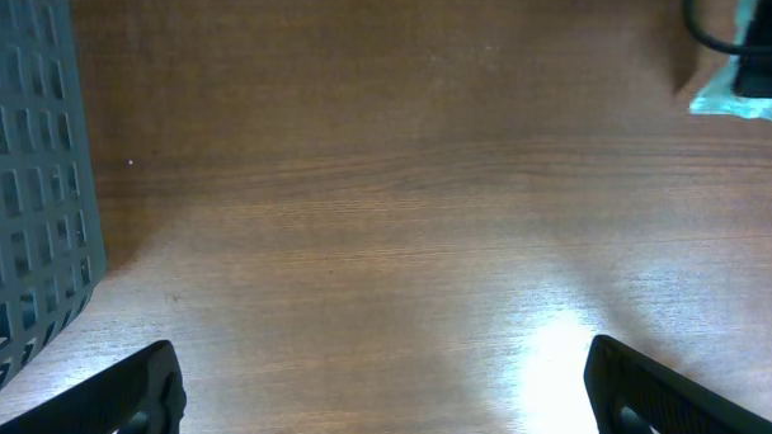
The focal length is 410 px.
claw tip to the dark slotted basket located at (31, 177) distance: 11.7 inches.
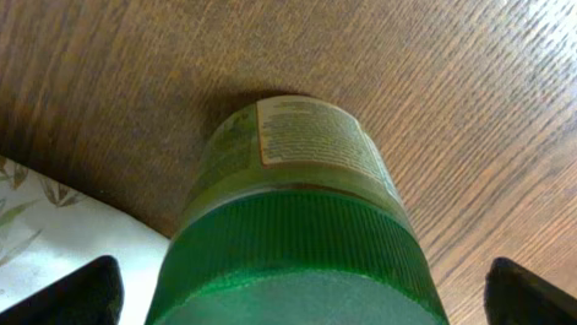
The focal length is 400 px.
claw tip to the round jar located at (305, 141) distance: 1.4 inches.
